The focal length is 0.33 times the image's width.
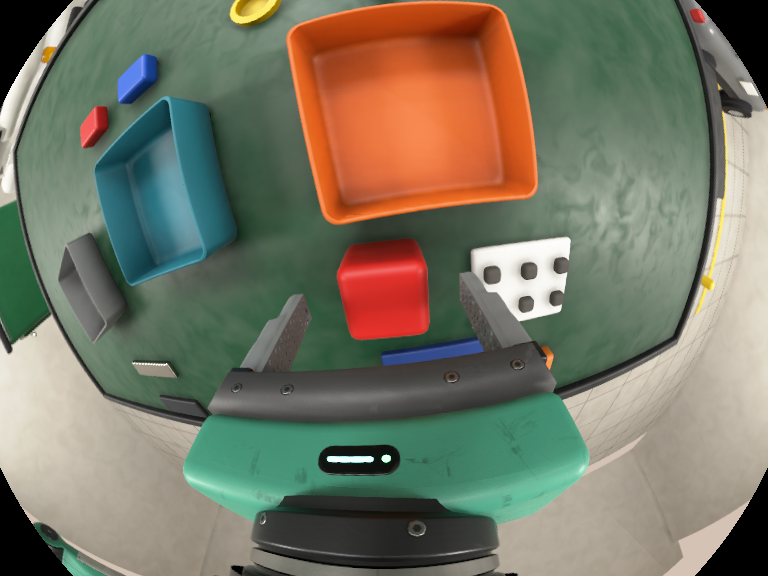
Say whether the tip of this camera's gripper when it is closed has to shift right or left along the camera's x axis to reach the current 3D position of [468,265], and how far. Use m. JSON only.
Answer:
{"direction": "right", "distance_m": 0.072}

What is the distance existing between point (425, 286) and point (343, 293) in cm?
5.0

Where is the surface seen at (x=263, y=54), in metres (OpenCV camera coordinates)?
(-0.093, -0.181, 0.123)

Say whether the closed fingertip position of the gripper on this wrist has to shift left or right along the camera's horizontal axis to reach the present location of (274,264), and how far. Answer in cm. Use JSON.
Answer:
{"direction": "left", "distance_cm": 9.3}

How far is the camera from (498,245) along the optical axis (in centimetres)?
19.1

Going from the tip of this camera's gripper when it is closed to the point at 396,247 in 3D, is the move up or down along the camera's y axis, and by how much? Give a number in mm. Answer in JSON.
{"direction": "up", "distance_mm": 33}

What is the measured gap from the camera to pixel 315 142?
0.13 metres

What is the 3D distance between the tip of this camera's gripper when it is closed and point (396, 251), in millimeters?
31

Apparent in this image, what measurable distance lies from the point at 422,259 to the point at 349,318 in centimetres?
5.9

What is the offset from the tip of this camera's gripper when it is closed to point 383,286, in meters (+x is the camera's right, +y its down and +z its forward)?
(0.001, -0.007, -0.014)

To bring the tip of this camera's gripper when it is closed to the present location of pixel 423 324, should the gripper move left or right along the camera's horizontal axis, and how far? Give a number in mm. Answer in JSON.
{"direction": "right", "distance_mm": 27}

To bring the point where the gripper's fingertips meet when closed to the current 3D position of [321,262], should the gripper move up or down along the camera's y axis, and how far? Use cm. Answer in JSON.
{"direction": "up", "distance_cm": 2.7}

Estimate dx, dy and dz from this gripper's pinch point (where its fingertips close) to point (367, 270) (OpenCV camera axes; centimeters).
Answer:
(-0.8, -1.6, -1.6)

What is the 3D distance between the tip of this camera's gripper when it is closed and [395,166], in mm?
92

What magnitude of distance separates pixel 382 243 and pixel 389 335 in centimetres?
6.5

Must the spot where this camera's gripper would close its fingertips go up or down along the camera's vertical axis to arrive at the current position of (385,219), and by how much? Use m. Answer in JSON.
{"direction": "up", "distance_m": 0.057}

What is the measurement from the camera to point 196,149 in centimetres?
13.1

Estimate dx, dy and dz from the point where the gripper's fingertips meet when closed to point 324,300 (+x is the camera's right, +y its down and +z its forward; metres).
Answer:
(-0.051, 0.005, 0.056)

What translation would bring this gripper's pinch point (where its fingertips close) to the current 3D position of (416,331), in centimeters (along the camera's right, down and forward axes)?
(2.3, 2.3, 0.1)

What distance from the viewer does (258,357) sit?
4.22 inches
